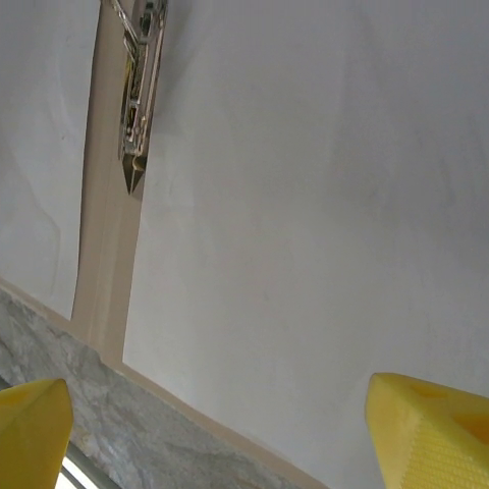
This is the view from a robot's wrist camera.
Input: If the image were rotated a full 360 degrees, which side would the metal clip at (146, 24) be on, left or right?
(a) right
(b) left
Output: (b)
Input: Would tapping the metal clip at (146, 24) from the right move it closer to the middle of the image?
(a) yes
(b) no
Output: (b)
